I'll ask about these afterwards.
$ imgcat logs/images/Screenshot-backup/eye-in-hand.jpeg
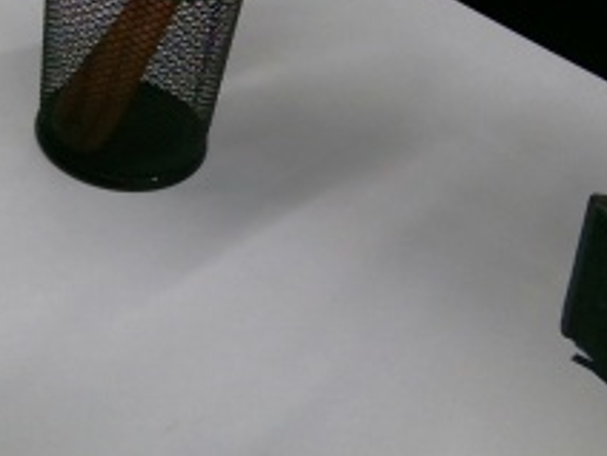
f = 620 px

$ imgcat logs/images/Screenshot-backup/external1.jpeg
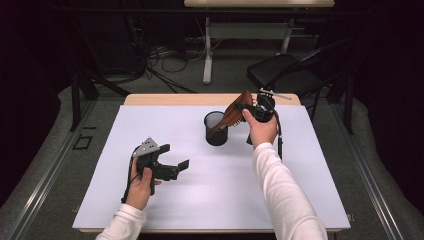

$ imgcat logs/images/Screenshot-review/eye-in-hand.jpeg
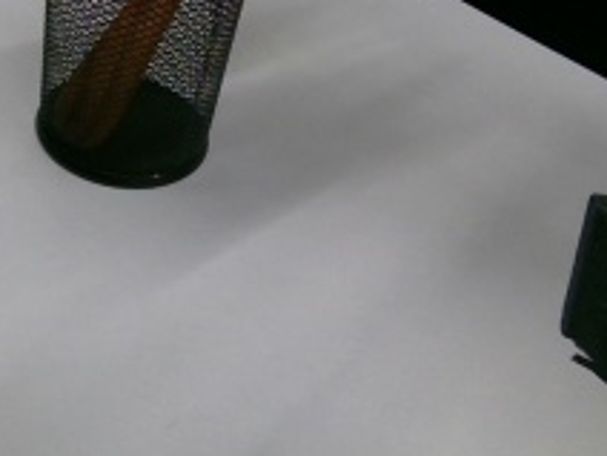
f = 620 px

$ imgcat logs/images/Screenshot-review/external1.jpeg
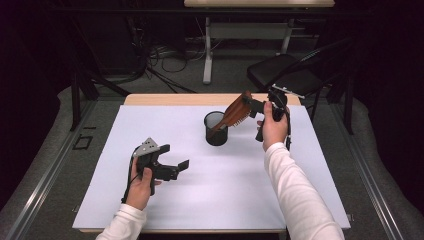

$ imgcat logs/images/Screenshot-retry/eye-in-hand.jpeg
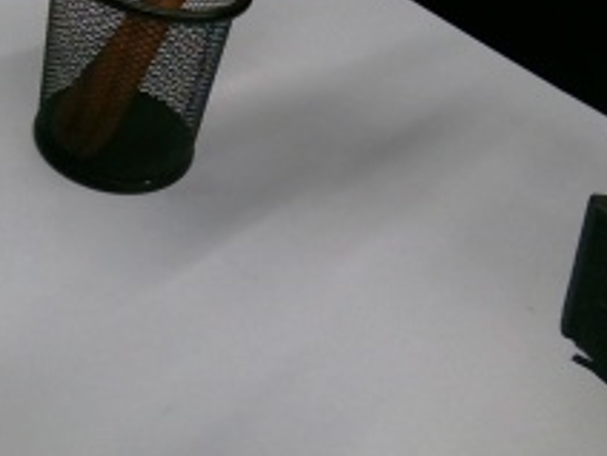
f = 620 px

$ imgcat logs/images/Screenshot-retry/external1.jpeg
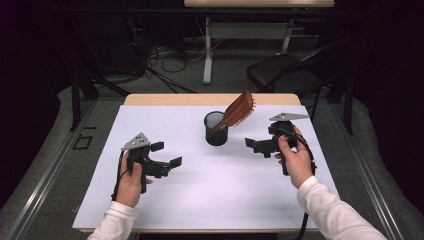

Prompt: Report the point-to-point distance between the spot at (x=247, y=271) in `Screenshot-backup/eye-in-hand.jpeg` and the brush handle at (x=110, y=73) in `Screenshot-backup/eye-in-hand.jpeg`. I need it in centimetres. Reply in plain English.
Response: Taking depth into account, the spot at (x=247, y=271) in `Screenshot-backup/eye-in-hand.jpeg` and the brush handle at (x=110, y=73) in `Screenshot-backup/eye-in-hand.jpeg` are 9.8 centimetres apart.

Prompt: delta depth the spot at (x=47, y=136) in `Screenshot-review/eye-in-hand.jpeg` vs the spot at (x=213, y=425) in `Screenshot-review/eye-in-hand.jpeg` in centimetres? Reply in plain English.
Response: The spot at (x=47, y=136) in `Screenshot-review/eye-in-hand.jpeg` is farther from the camera than the spot at (x=213, y=425) in `Screenshot-review/eye-in-hand.jpeg` by 6.6 centimetres.

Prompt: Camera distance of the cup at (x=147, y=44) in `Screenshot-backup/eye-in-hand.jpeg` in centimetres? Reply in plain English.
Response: Looking through the camera, the cup at (x=147, y=44) in `Screenshot-backup/eye-in-hand.jpeg` is about 22.8 centimetres away.

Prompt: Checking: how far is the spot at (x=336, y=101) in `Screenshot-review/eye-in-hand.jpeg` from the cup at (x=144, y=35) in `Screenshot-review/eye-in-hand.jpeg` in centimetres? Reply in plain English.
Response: Straight-line distance, the spot at (x=336, y=101) in `Screenshot-review/eye-in-hand.jpeg` to the cup at (x=144, y=35) in `Screenshot-review/eye-in-hand.jpeg`: 17.2 centimetres.

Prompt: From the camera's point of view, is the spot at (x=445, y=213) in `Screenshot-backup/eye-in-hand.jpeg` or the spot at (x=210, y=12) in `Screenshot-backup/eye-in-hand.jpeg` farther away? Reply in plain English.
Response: Depth comparison of the spot at (x=210, y=12) in `Screenshot-backup/eye-in-hand.jpeg` and the spot at (x=445, y=213) in `Screenshot-backup/eye-in-hand.jpeg`: the farther is the spot at (x=445, y=213) in `Screenshot-backup/eye-in-hand.jpeg`.

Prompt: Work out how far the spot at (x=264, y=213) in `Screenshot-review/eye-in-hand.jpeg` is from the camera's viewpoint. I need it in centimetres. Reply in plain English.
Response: The spot at (x=264, y=213) in `Screenshot-review/eye-in-hand.jpeg` has a depth from the camera of 28.6 centimetres.

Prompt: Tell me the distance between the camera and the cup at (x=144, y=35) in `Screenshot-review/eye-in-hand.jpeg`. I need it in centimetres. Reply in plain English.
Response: The camera is separated from the cup at (x=144, y=35) in `Screenshot-review/eye-in-hand.jpeg` by 22.5 centimetres.

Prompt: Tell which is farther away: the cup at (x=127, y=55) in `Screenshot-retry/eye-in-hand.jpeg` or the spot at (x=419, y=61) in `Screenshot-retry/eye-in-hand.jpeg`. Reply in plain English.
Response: Out of the cup at (x=127, y=55) in `Screenshot-retry/eye-in-hand.jpeg` and the spot at (x=419, y=61) in `Screenshot-retry/eye-in-hand.jpeg`, the one further from the camera is the spot at (x=419, y=61) in `Screenshot-retry/eye-in-hand.jpeg`.

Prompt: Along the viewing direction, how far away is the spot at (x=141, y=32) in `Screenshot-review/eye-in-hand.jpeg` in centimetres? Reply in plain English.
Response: The picture puts the spot at (x=141, y=32) in `Screenshot-review/eye-in-hand.jpeg` at a depth of 22.4 centimetres.

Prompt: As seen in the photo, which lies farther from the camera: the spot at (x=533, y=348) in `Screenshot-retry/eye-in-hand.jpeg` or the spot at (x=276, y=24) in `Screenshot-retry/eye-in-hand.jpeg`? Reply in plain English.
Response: From the camera's viewpoint, the farther of the spot at (x=533, y=348) in `Screenshot-retry/eye-in-hand.jpeg` and the spot at (x=276, y=24) in `Screenshot-retry/eye-in-hand.jpeg` is the spot at (x=276, y=24) in `Screenshot-retry/eye-in-hand.jpeg`.

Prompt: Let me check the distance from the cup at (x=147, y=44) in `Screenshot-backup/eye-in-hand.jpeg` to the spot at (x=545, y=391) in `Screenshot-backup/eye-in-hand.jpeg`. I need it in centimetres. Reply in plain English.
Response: The distance separating the cup at (x=147, y=44) in `Screenshot-backup/eye-in-hand.jpeg` and the spot at (x=545, y=391) in `Screenshot-backup/eye-in-hand.jpeg` is roughly 20.9 centimetres.

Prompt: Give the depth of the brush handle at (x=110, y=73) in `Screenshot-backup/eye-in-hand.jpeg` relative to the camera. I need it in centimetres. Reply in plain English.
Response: The distance between the lens and the brush handle at (x=110, y=73) in `Screenshot-backup/eye-in-hand.jpeg` is 23.7 centimetres.

